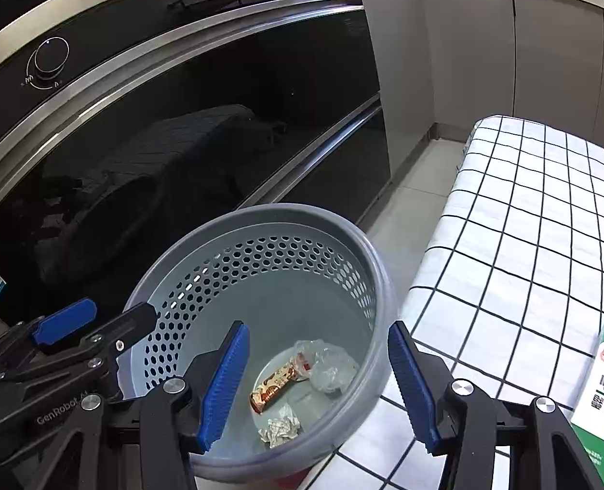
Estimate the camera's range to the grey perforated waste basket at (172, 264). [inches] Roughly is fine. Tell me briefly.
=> The grey perforated waste basket at (172, 264) lies at roughly 12 inches from the camera.
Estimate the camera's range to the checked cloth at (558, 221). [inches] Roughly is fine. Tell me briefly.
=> The checked cloth at (558, 221) lies at roughly 9 inches from the camera.
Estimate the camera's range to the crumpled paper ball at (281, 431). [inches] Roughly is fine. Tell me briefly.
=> The crumpled paper ball at (281, 431) lies at roughly 13 inches from the camera.
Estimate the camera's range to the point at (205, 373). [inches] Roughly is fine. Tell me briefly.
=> The point at (205, 373) lies at roughly 3 inches from the camera.
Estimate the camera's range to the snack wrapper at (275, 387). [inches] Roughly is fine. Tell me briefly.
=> The snack wrapper at (275, 387) lies at roughly 16 inches from the camera.
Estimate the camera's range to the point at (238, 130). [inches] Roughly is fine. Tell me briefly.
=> The point at (238, 130) lies at roughly 17 inches from the camera.
